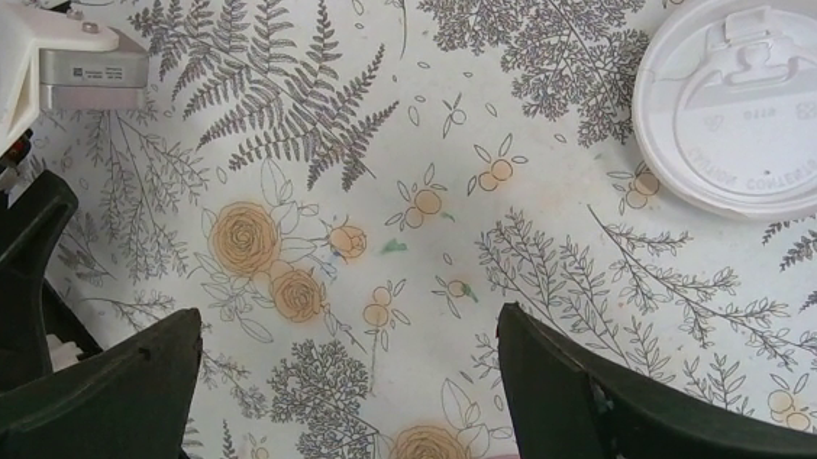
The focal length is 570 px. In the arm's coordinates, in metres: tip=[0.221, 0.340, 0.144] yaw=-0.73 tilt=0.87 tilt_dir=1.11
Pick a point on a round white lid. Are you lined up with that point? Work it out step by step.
Round white lid: at (725, 91)
Going straight down, the gripper lands at: (433, 278)
Offset right in the picture ≈ 0.117 m
Offset up in the picture ≈ 0.078 m
Picture right, in the arm's axes = (cos(yaw), sin(yaw)) = (cos(-0.73), sin(-0.73)) = (0.745, -0.667)
Picture up, in the arm's axes = (-sin(yaw), cos(yaw)) = (0.667, 0.745)
Move = offset right * picture right + offset up * picture up = 0.117 * (0.745, -0.667) + 0.078 * (0.667, 0.745) = (0.139, -0.020) m
Goal = tip + move = (0.221, 0.340) + (0.139, -0.020) = (0.360, 0.320) m
Distance to move = sqrt(0.139^2 + (-0.020)^2) = 0.140 m
Lined up (within 0.02 m)? 0.140 >= 0.02, so no
